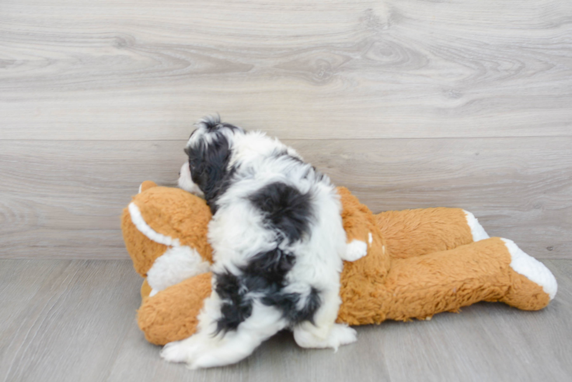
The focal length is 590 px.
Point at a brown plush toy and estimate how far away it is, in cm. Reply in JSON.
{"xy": [370, 283], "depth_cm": 87.8}
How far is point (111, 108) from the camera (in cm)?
99.2
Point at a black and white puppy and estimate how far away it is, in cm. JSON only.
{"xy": [262, 246], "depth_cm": 79.0}
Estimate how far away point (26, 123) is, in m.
1.008
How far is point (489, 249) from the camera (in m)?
0.918
